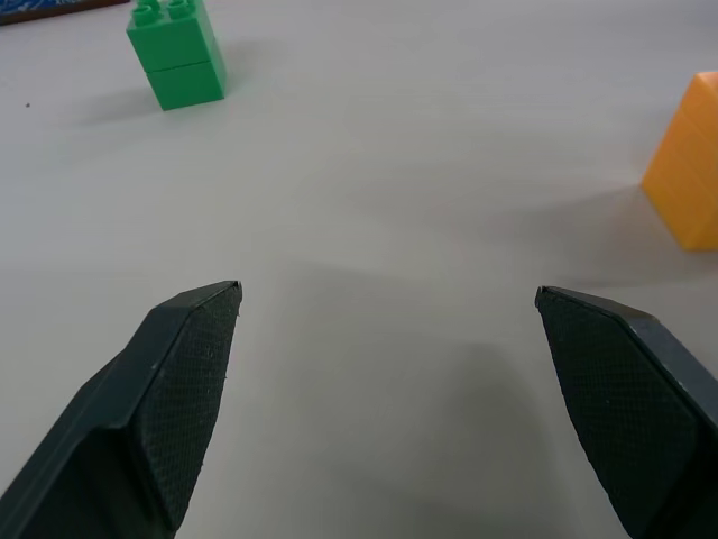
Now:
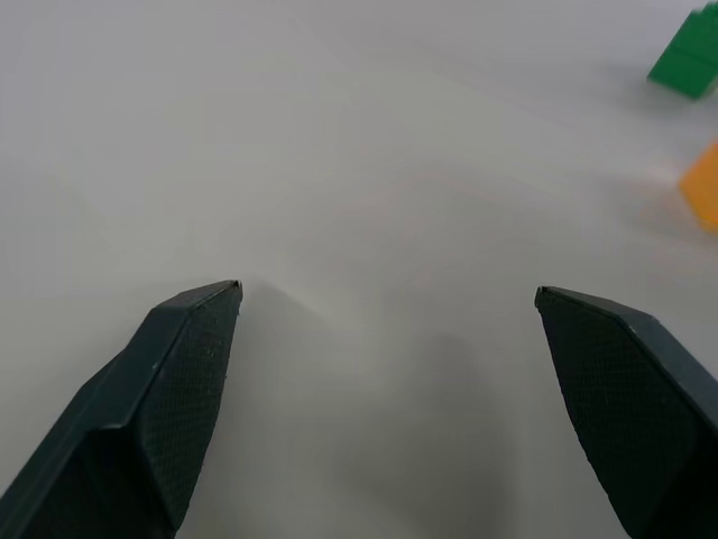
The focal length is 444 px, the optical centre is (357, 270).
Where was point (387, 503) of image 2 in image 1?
out of view
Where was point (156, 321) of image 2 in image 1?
on the gripper
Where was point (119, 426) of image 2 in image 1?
on the gripper
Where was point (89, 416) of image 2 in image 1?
on the gripper
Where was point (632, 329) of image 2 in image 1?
on the gripper
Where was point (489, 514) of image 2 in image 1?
out of view
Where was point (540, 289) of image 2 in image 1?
on the gripper
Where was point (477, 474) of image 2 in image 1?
out of view
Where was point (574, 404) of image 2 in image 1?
on the gripper
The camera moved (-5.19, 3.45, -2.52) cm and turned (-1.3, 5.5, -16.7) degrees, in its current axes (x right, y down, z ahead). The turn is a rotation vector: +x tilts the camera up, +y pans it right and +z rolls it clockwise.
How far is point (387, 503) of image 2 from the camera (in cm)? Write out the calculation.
Same point in image 1: out of view, so can't triangulate
Depth ≈ 8.6 cm
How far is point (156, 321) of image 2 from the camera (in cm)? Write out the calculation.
Same point in image 1: it moves with the camera, so can't triangulate
Depth ≈ 7.0 cm
